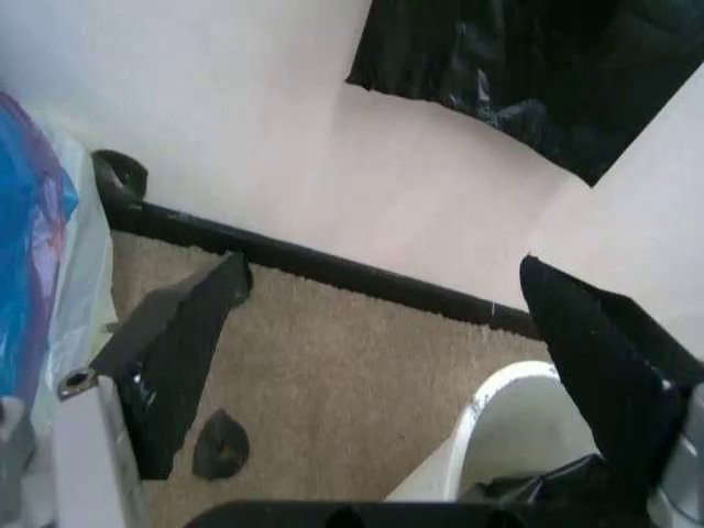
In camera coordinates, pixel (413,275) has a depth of 577 millimeters.
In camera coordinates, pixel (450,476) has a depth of 242 millimeters.
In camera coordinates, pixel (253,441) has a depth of 444 millimeters.
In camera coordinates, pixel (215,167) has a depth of 446 millimeters.
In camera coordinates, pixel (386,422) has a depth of 523 millimeters.
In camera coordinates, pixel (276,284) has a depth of 548 millimeters.
